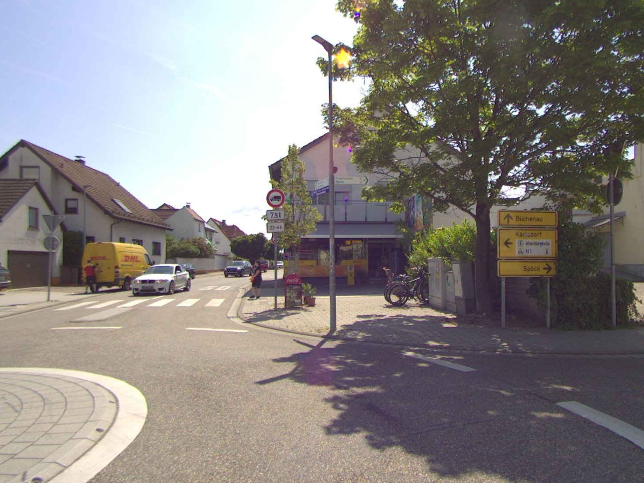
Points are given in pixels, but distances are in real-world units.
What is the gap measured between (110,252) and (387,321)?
18851mm

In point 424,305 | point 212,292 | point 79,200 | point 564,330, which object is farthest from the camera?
point 79,200

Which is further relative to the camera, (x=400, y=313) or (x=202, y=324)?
(x=400, y=313)

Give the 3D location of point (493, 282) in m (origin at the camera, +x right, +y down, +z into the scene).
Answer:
(4.93, 1.14, 12.14)

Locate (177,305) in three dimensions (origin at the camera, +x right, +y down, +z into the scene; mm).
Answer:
(-4797, 2069, 14636)

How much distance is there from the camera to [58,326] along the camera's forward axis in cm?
975

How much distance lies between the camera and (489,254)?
11410 mm

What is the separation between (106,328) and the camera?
9543 millimetres

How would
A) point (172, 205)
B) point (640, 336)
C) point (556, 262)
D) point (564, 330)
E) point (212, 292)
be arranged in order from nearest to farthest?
point (640, 336)
point (564, 330)
point (556, 262)
point (212, 292)
point (172, 205)

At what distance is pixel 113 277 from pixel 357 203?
13.8m

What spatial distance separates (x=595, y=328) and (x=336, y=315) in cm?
605

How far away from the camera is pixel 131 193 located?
44336mm

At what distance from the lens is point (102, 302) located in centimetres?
1605

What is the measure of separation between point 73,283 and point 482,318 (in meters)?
27.1

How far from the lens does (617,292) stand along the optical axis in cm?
985

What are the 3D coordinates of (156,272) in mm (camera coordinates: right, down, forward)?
(-7927, 1439, 21091)

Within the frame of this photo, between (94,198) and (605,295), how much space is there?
3280 centimetres

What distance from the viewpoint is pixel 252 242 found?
5823cm

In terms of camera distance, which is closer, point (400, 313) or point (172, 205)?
point (400, 313)

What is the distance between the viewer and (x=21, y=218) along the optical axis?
2600 cm

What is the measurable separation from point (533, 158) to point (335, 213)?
12343 millimetres

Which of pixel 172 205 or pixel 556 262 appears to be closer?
pixel 556 262

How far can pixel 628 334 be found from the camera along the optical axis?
8.29 metres
